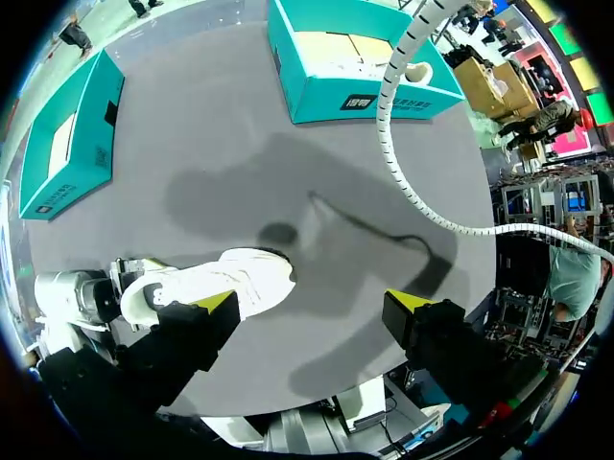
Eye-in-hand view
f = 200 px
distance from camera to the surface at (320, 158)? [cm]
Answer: about 35.9 centimetres
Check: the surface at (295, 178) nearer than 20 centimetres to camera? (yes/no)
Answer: no
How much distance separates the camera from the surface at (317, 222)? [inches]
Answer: about 14.0 inches
